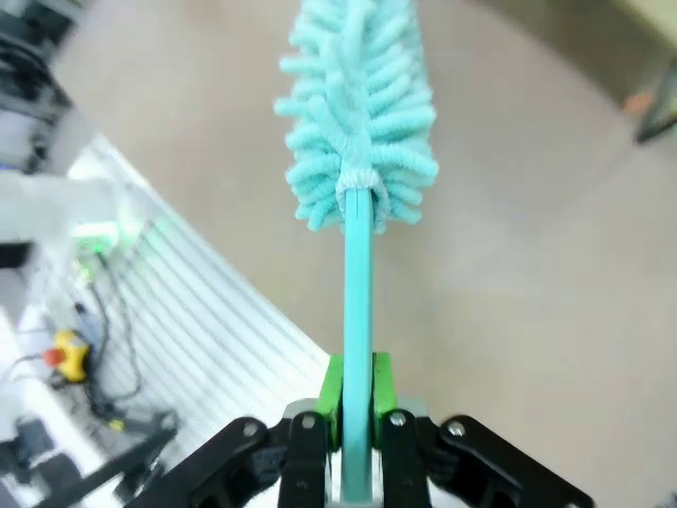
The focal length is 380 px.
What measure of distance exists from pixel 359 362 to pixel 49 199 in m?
0.566

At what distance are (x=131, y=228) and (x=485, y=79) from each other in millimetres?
572

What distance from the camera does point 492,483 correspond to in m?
0.080

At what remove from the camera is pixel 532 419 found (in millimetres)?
340

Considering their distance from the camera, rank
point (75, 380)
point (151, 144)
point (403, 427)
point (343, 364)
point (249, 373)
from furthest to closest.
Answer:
point (75, 380)
point (249, 373)
point (151, 144)
point (343, 364)
point (403, 427)

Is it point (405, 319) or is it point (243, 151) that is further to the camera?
point (243, 151)

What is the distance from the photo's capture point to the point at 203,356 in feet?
1.894

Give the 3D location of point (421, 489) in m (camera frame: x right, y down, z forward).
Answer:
(0.020, 0.052, 0.076)

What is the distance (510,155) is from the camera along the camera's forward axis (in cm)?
33.6

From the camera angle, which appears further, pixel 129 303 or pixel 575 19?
pixel 129 303

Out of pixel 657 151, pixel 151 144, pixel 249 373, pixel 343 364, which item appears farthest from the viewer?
pixel 249 373

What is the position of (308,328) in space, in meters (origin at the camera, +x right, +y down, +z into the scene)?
(-0.028, 0.067, 0.391)

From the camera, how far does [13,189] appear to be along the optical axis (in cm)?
38.5

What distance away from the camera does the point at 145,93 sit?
43.2 centimetres

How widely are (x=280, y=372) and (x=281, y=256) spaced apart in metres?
0.230

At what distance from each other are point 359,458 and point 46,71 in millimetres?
2088

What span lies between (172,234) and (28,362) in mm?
431

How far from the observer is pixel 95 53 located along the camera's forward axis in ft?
1.499

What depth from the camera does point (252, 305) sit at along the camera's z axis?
55.4cm

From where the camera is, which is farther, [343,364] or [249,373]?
[249,373]

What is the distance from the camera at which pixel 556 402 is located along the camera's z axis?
1.093ft

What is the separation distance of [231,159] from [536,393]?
413 millimetres

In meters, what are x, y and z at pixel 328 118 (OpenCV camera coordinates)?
(-0.003, -0.052, 0.131)
